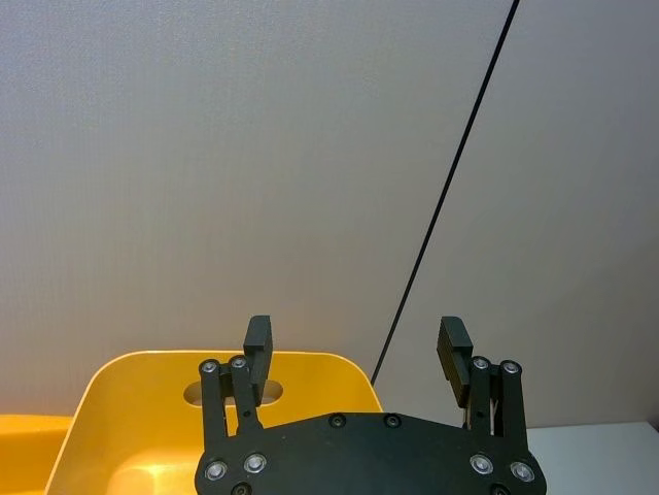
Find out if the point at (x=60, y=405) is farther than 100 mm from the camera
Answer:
yes
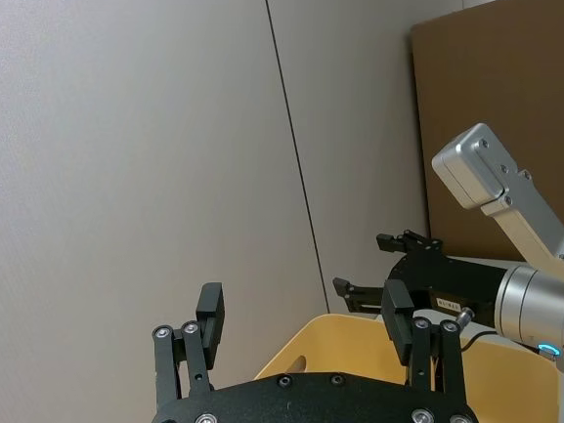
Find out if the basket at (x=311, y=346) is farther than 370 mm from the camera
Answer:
yes
